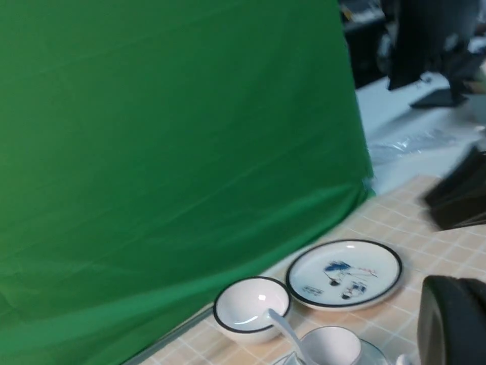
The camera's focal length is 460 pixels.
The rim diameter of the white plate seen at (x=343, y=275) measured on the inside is 6.7 in.
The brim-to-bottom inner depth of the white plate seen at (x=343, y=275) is 0.6 in.
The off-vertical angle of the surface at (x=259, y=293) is 47°.
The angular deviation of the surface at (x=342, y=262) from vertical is 88°.
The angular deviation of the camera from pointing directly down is 69°.
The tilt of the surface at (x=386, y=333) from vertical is 90°.
